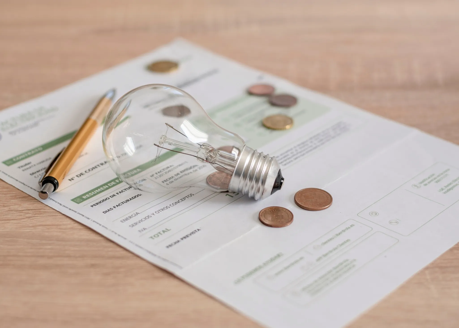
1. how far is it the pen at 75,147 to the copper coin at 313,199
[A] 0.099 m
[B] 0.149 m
[B]
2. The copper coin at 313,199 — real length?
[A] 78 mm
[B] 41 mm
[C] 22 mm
[C]
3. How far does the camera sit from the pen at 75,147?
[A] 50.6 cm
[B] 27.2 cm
[A]
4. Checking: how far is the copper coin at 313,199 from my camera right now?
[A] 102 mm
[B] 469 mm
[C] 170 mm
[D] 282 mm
[B]
